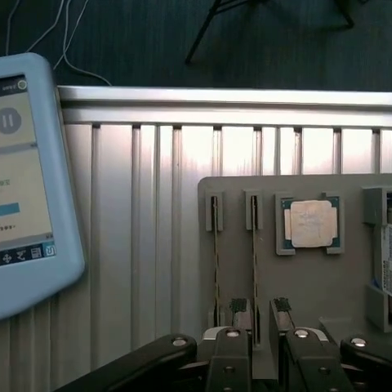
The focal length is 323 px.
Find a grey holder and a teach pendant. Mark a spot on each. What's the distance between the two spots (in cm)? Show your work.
Grey holder: at (350, 286), depth ≈ 31.2 cm
Teach pendant: at (11, 188), depth ≈ 28.3 cm
Difference across the image ≈ 32.5 cm
Depth difference = 31.2 − 28.3 = 2.9 cm
Distance = √(difference across the image² + depth difference²) = √(32.5² + 2.9²) = 32.6 cm
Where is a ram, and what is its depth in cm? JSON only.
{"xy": [255, 261], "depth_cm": 29.1}
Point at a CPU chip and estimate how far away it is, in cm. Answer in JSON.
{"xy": [309, 223], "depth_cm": 29.8}
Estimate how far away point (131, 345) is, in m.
0.315
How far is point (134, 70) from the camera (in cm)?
113.3
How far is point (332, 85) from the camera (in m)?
1.138
